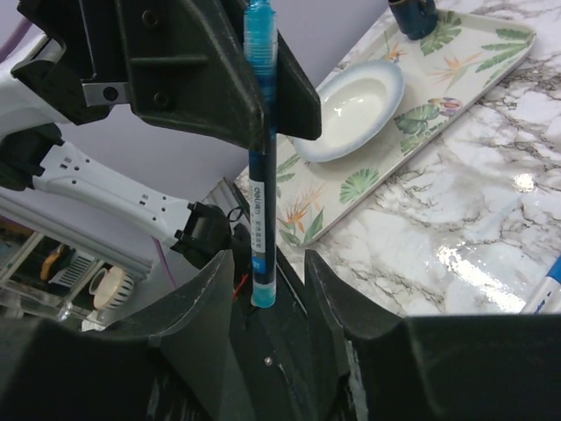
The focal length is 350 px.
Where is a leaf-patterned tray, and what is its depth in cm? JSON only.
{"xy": [452, 66], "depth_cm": 51.9}
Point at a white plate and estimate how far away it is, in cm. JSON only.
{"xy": [361, 98], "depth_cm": 59.4}
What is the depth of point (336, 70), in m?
0.752
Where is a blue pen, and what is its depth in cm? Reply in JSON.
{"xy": [259, 19], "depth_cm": 10.6}
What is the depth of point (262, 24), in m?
0.106
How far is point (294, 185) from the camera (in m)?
0.627
